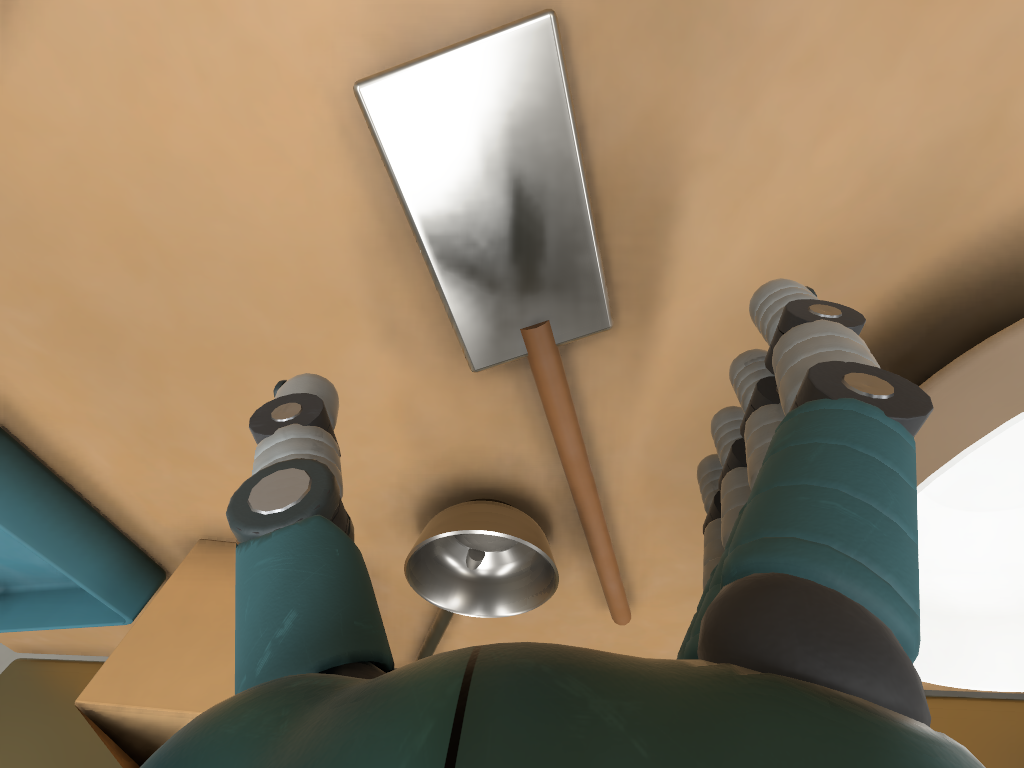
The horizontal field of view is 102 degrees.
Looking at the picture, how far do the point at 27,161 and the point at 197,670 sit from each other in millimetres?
341

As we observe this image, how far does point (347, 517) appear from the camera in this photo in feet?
0.352

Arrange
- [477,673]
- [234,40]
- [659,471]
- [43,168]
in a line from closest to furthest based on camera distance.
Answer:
[477,673], [234,40], [43,168], [659,471]

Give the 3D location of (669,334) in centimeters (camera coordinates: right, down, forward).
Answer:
(9.6, -3.0, 25.1)

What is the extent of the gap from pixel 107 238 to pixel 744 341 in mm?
375

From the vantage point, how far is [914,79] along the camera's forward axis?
17.8 centimetres

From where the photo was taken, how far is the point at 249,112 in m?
0.196

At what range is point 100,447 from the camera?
12.94 inches

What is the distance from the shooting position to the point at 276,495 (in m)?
0.094

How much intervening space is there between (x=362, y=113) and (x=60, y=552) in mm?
434

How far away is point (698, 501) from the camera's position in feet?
1.095

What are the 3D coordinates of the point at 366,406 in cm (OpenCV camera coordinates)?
(-10.3, 1.6, 29.3)

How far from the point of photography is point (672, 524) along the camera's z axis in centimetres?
35.1

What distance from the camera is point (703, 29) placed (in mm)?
172

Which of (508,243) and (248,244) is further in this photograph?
(248,244)

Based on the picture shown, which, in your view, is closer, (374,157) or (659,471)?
(374,157)

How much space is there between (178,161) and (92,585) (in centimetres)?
38.1

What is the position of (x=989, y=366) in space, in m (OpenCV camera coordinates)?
(0.222, -0.008, 0.192)

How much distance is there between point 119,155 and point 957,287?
17.69 inches

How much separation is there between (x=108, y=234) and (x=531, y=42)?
9.82 inches

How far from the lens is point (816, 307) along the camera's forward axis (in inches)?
3.85

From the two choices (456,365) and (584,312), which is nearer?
(584,312)

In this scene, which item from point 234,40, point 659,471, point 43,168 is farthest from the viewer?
point 659,471
